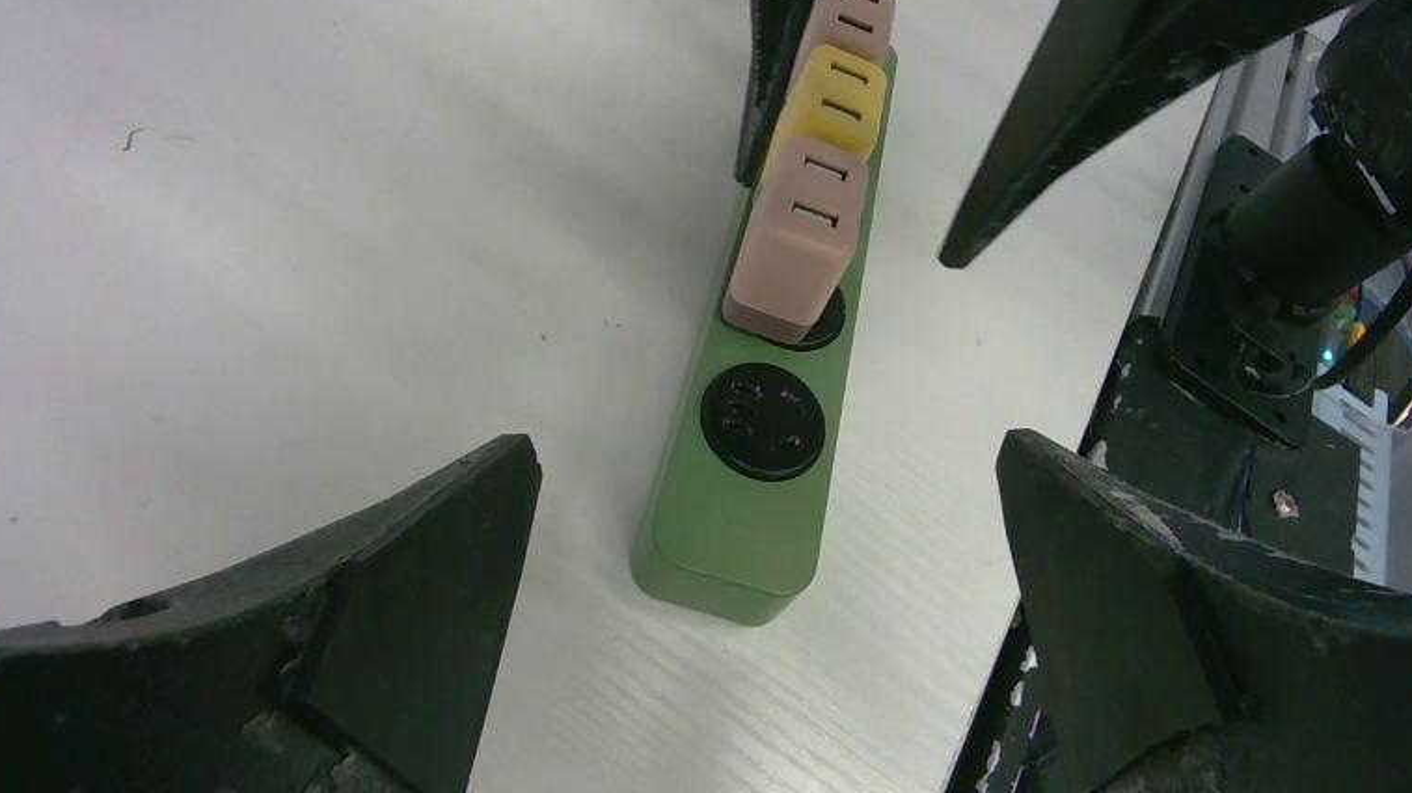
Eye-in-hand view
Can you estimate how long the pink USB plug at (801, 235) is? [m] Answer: 0.057 m end to end.
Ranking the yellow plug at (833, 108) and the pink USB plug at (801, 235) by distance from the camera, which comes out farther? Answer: My answer is the yellow plug.
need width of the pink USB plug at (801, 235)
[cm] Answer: Roughly 2.9 cm.
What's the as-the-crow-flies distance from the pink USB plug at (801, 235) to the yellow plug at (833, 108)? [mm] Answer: Roughly 55 mm.
